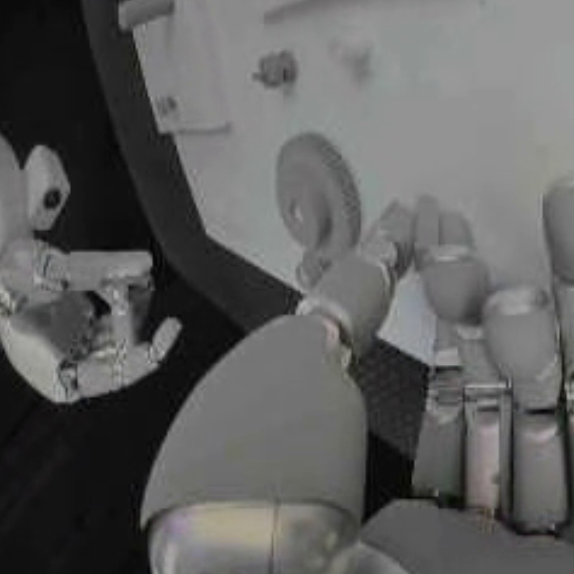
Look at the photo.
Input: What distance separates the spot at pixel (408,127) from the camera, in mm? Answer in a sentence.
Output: From the viewpoint of this photo, the spot at pixel (408,127) is 123 millimetres away.
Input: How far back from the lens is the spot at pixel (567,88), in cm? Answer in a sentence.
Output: The range from the camera to the spot at pixel (567,88) is 6.7 centimetres.
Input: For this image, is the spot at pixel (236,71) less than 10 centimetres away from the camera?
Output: no
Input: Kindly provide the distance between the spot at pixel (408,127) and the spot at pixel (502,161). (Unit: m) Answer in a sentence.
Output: The direct distance between the spot at pixel (408,127) and the spot at pixel (502,161) works out to 0.042 metres.
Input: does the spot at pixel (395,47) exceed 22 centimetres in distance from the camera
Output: no
